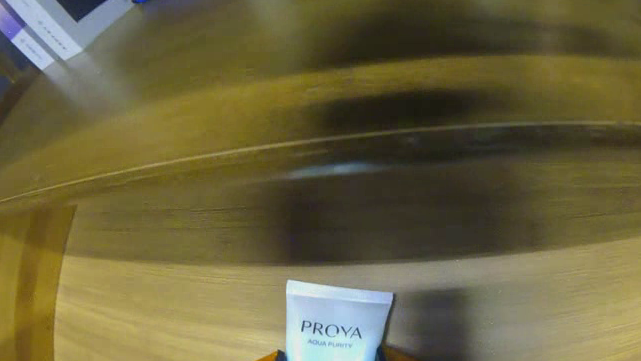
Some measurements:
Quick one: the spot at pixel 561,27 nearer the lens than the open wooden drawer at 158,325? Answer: Yes
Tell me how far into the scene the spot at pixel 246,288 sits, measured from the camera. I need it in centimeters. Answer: 17.4 centimeters
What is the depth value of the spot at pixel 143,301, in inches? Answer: 7.3 inches
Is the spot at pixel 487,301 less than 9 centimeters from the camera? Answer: No
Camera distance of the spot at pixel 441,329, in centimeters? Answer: 13.9 centimeters
